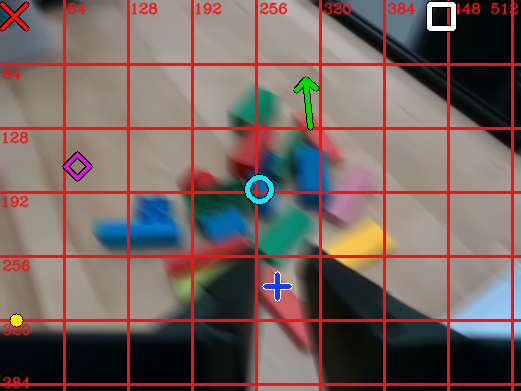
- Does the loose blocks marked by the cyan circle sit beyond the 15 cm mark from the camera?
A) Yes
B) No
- A) Yes
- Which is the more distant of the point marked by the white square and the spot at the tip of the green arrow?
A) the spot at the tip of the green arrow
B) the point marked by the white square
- B) the point marked by the white square
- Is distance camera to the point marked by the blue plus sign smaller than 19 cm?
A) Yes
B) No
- B) No
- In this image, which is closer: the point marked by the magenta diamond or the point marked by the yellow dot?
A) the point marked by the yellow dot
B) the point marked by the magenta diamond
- A) the point marked by the yellow dot
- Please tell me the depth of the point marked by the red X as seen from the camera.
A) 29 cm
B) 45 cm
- B) 45 cm
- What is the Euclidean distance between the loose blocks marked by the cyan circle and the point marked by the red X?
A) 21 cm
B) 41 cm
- B) 41 cm
